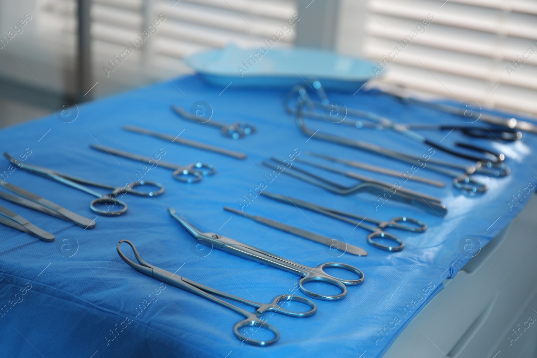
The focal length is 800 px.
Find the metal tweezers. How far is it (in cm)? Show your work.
Location: (364, 187)
Edges: (262, 162), (446, 207)
Size in the image = sqrt((446 - 262)^2 + (207 - 162)^2) = 189 px
Physical size: about 16.7 cm
Depth = focal length * physical size / size in the image = 800 * 16.7 / 189 = 70.7 cm
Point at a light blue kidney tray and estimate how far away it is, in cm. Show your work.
Location: (281, 68)
Edges: (186, 63), (382, 71)
Size in the image = sqrt((382 - 186)^2 + (71 - 63)^2) = 196 px
Physical size: about 23.7 cm
Depth = focal length * physical size / size in the image = 800 * 23.7 / 196 = 96.7 cm
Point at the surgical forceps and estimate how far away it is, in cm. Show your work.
Location: (408, 131)
Edges: (288, 96), (500, 162)
Size in the image = sqrt((500 - 288)^2 + (162 - 96)^2) = 222 px
Physical size: about 23.7 cm
Depth = focal length * physical size / size in the image = 800 * 23.7 / 222 = 85.4 cm
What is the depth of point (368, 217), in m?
0.687
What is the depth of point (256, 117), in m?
0.877
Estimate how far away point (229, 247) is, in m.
0.624
